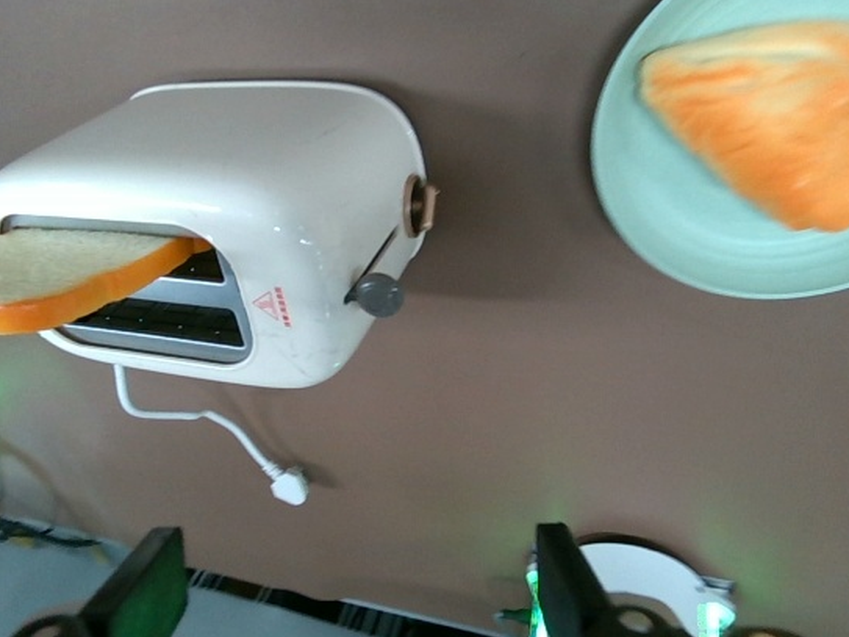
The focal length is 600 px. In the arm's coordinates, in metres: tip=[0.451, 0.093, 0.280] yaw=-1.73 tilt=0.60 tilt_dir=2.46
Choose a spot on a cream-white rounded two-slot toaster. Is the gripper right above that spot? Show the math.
Cream-white rounded two-slot toaster: pixel (297, 176)
Where the gripper would land: (536, 135)
Gap right in the image ≈ -0.094 m
Gap up in the image ≈ 0.018 m (measured in the arm's xy plane; from this camera angle, the point appears below the landing spot)
Image right, in the arm's axes = (cos(yaw), sin(yaw)) = (cos(-1.73), sin(-1.73)) = (-0.159, -0.987)
Image up, in the arm's axes = (-sin(yaw), cos(yaw)) = (0.987, -0.159)
Move = gap right × image right + gap up × image up = -0.094 × (-0.159, -0.987) + 0.018 × (0.987, -0.159) = (0.033, 0.090) m
Target = tip + move = (0.451, 0.093) + (0.033, 0.090) = (0.484, 0.183) m
Length of the move = √(0.033² + 0.090²) = 0.096 m
Lined up (within 0.02 m)? 0.096 ≥ 0.02, so no
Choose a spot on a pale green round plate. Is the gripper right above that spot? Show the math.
Pale green round plate: pixel (676, 215)
Where the gripper would land: (536, 135)
Gap right in the image ≈ 0.090 m
Gap up in the image ≈ -0.037 m
Image right, in the arm's axes = (cos(yaw), sin(yaw)) = (cos(-1.73), sin(-1.73)) = (-0.159, -0.987)
Image up, in the arm's axes = (-sin(yaw), cos(yaw)) = (0.987, -0.159)
Move = gap right × image right + gap up × image up = 0.090 × (-0.159, -0.987) + (-0.037) × (0.987, -0.159) = (-0.051, -0.083) m
Target = tip + move = (0.451, 0.093) + (-0.051, -0.083) = (0.400, 0.010) m
Length of the move = √((-0.051)² + (-0.083)²) = 0.097 m
Lined up (within 0.02 m)? 0.097 ≥ 0.02, so no
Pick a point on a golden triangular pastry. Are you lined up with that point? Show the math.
Golden triangular pastry: pixel (784, 105)
Where the gripper would land: (536, 135)
Gap right in the image ≈ 0.119 m
Gap up in the image ≈ 0.042 m
Image right, in the arm's axes = (cos(yaw), sin(yaw)) = (cos(-1.73), sin(-1.73)) = (-0.159, -0.987)
Image up, in the arm's axes = (-sin(yaw), cos(yaw)) = (0.987, -0.159)
Move = gap right × image right + gap up × image up = 0.119 × (-0.159, -0.987) + 0.042 × (0.987, -0.159) = (0.023, -0.124) m
Target = tip + move = (0.451, 0.093) + (0.023, -0.124) = (0.474, -0.031) m
Length of the move = √(0.023² + (-0.124)²) = 0.126 m
Lined up (within 0.02 m)? 0.126 ≥ 0.02, so no
